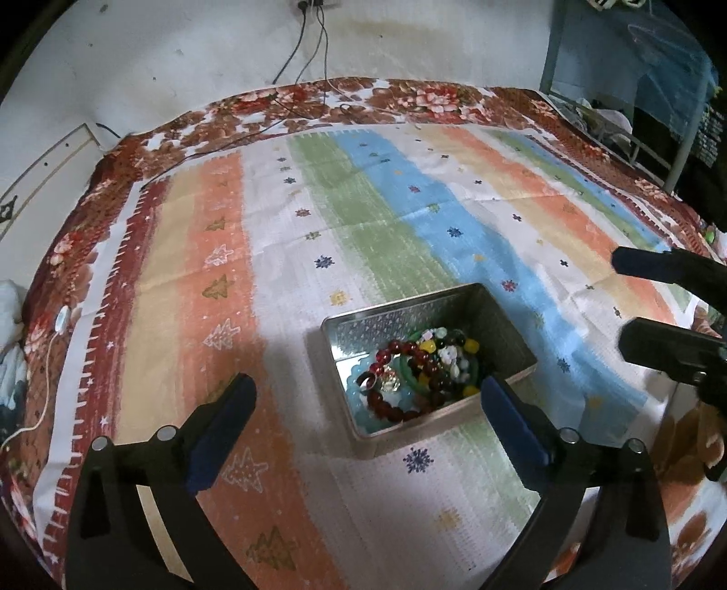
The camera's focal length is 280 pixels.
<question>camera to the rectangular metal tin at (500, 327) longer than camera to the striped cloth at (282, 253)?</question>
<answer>nope</answer>
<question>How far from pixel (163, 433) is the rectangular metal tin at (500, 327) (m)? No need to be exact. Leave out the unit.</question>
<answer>0.23</answer>
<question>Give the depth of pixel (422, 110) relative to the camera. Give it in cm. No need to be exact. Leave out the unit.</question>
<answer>80</answer>
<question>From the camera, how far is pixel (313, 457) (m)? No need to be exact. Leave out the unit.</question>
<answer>0.19</answer>
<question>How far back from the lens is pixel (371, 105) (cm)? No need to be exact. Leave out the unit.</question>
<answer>78</answer>
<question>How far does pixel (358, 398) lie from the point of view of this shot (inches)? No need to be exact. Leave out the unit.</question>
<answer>9</answer>
